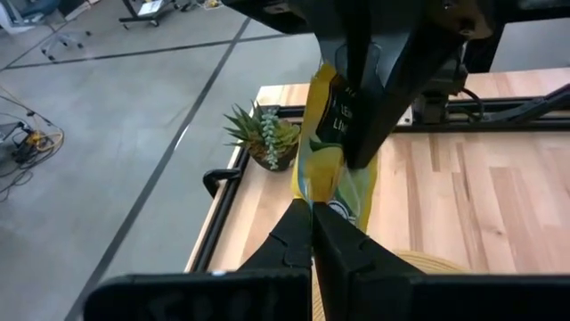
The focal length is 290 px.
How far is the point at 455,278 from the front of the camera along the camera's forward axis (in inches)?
1.43

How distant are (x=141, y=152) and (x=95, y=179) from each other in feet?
1.176

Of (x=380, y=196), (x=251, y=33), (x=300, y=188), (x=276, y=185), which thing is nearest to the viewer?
(x=300, y=188)

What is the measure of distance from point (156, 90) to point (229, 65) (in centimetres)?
72.6

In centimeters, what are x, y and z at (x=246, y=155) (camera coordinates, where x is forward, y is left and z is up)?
(61.5, 8.8, 1.6)

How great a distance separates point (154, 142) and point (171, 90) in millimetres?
680

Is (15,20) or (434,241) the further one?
(15,20)

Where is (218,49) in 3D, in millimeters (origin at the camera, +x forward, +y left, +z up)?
(2966, 710, 1172)

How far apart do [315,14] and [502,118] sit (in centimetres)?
53.4

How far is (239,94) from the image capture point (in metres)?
2.345

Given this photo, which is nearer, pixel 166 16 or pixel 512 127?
pixel 512 127

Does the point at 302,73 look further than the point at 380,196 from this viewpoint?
Yes

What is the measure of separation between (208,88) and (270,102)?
6.428 ft

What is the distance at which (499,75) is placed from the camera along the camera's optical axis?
61.0 centimetres

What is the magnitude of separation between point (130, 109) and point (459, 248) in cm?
279.7

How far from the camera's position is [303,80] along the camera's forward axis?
2259mm

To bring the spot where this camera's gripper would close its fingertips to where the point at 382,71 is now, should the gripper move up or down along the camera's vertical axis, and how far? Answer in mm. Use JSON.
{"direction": "up", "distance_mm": 54}

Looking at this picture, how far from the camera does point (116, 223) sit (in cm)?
174.4

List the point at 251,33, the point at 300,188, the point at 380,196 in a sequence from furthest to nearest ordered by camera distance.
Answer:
1. the point at 251,33
2. the point at 380,196
3. the point at 300,188

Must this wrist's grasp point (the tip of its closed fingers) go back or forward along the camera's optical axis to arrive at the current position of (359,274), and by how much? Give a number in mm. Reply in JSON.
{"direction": "back", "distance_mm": 51}

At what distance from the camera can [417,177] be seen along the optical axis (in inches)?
19.74

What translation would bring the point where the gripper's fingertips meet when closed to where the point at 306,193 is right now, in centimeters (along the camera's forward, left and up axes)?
(0.1, 0.3, 0.8)

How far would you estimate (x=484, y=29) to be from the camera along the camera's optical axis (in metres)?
0.112

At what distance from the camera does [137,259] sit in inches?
60.70

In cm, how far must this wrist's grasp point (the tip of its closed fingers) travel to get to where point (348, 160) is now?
3.1

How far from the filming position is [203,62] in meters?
2.852

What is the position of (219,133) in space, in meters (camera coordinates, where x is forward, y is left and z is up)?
(2.073, 0.488, 0.215)
